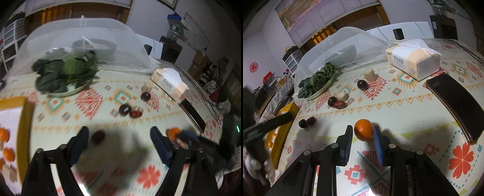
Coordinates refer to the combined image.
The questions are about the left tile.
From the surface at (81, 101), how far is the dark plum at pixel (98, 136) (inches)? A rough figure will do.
4 inches
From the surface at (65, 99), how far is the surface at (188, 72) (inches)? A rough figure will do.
114 inches
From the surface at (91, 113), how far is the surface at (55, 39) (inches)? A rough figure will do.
15 inches
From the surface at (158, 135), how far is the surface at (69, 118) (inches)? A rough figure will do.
7 inches
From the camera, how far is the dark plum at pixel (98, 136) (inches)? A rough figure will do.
6 inches
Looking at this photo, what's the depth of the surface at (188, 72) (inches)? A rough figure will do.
79 inches
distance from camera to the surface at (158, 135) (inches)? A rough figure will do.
4 inches
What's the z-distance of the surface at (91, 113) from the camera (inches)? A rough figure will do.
8 inches
